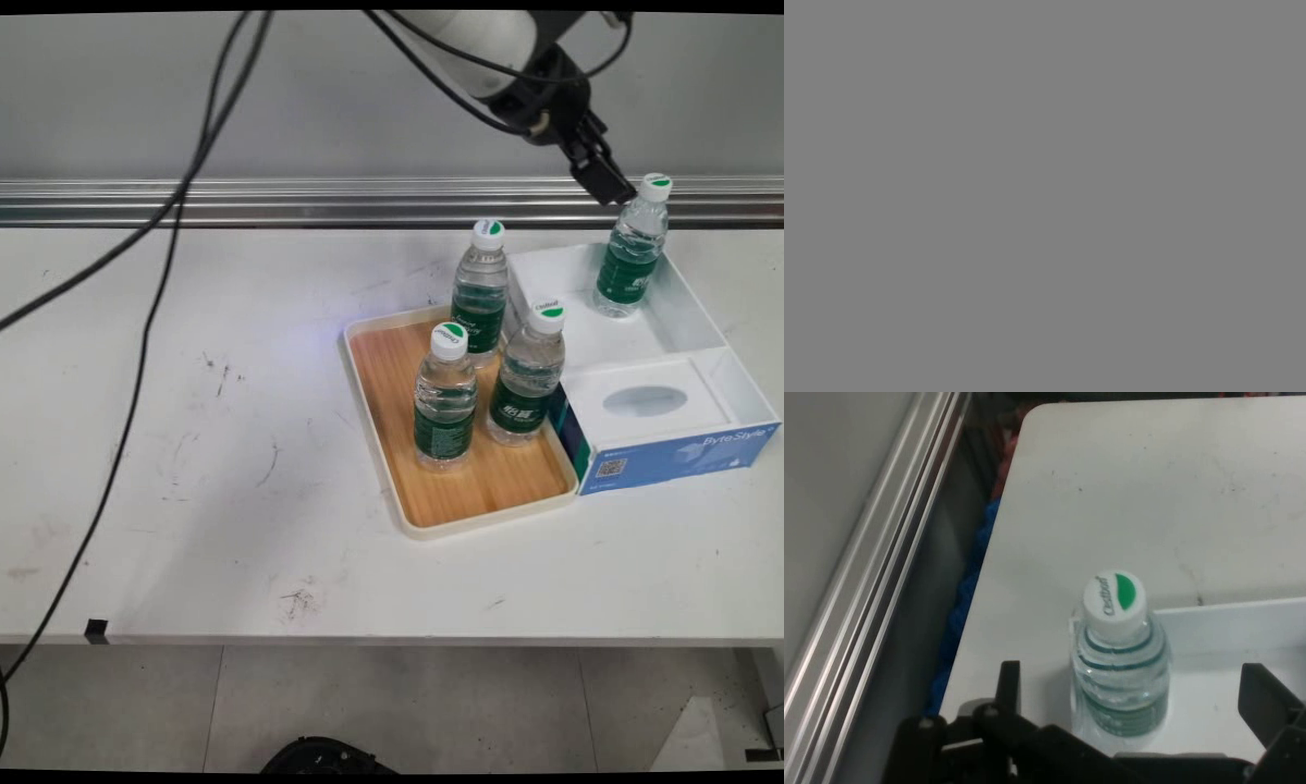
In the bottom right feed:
Roughly how much farther back than the bottle at pixel (1118, 662) is pixel (1123, 518)?
a: 230 millimeters b: 437 millimeters c: 829 millimeters d: 1573 millimeters
a
Checking: how far is pixel (1175, 560) from my camera right now?
a: 275 millimeters b: 808 millimeters c: 472 millimeters d: 161 millimeters
c
Of pixel (1006, 429) and pixel (1160, 573), which sits deeper in the scene?
a: pixel (1006, 429) b: pixel (1160, 573)
a
I want to know how far pixel (1205, 413) is from the camera.
a: 568 millimeters b: 306 millimeters c: 1951 millimeters d: 1053 millimeters
a
In three-dimensional space, how far apart are pixel (815, 654) and the bottle at pixel (1118, 662)?
a: 1844 millimeters b: 410 millimeters c: 3910 millimeters d: 870 millimeters
b
How far from the camera would you say pixel (1150, 419) is?
a: 581 millimeters b: 341 millimeters
a
